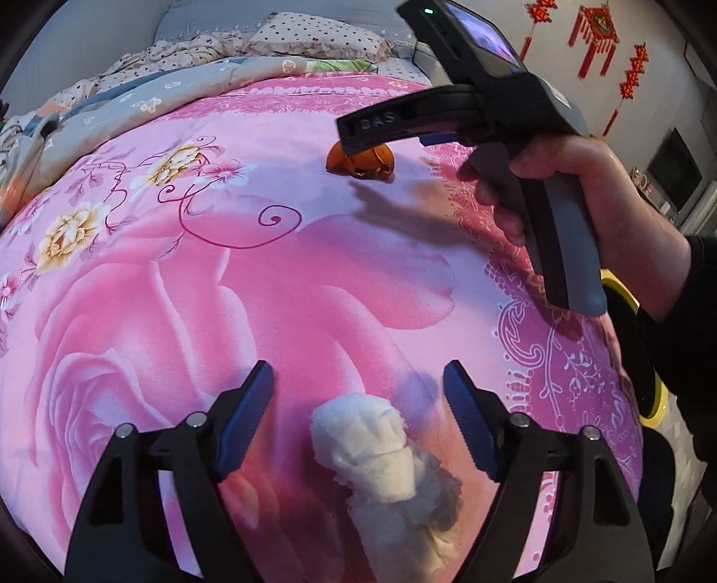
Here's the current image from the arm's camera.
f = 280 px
Prompt: how far is it point (125, 340) to point (551, 135)
Give it in centimetres. Return JSON.
Response: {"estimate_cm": 24.3}

Prompt: Less than 4 centimeters from the camera: is that where point (551, 135) is? Return JSON.
Response: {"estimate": false}

Prompt: I'd like to know how much farther point (338, 298) is than point (179, 385) from where the camera is. Give it in centimetres. Return JSON.
Response: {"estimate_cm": 4.6}

